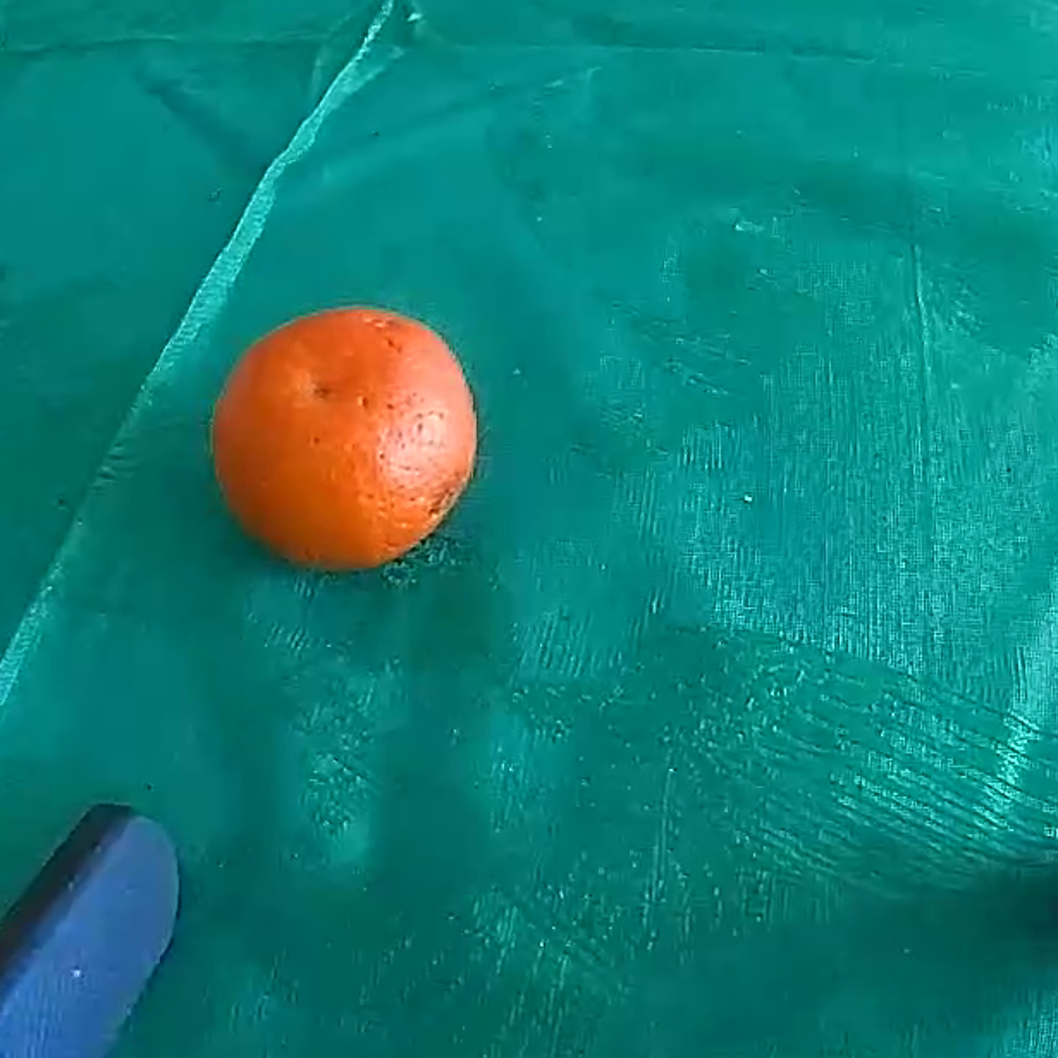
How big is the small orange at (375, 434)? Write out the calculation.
Physical size ≈ 3.3 cm
Opposite edges: (214, 461), (477, 418)
Size in pixels = √((477 - 214)² + (461 - 418)²) = 266 px
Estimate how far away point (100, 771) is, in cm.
11.7
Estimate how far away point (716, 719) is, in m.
0.121
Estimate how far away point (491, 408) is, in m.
0.150
